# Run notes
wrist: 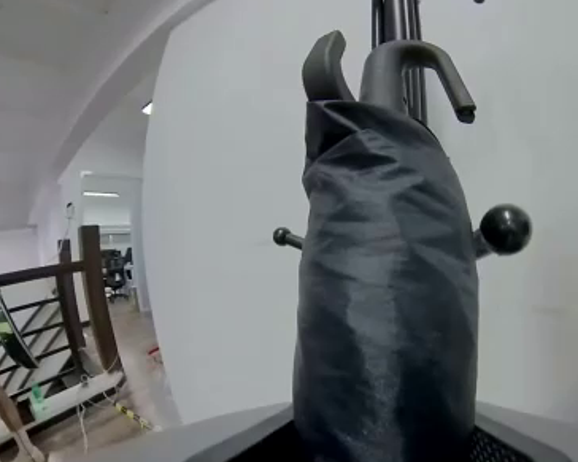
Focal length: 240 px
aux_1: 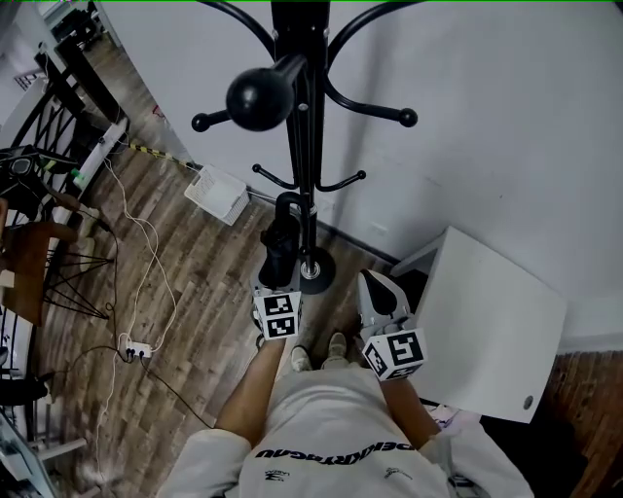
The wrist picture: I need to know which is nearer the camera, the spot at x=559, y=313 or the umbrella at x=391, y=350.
the umbrella at x=391, y=350
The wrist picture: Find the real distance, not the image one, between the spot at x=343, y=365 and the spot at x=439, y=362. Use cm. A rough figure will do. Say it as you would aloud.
three centimetres
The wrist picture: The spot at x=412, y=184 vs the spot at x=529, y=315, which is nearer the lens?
the spot at x=412, y=184
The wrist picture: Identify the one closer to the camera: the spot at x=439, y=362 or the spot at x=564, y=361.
the spot at x=439, y=362
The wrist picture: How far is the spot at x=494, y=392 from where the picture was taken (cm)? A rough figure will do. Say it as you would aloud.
thirty-two centimetres
